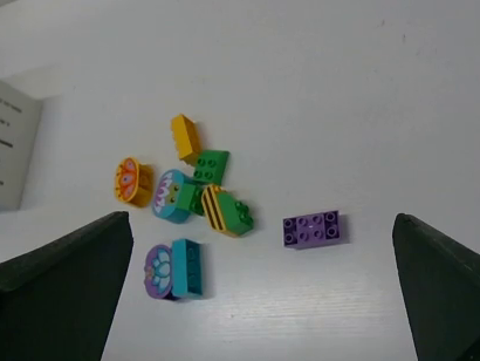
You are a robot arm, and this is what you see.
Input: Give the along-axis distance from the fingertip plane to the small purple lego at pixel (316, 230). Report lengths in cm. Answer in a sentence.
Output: Along the tool axis, the small purple lego at pixel (316, 230) sits beyond the tool tip by 17.7 cm.
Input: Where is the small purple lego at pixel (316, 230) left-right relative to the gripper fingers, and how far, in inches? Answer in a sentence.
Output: The side offset from the fingertips to the small purple lego at pixel (316, 230) works out to 1.8 in right.
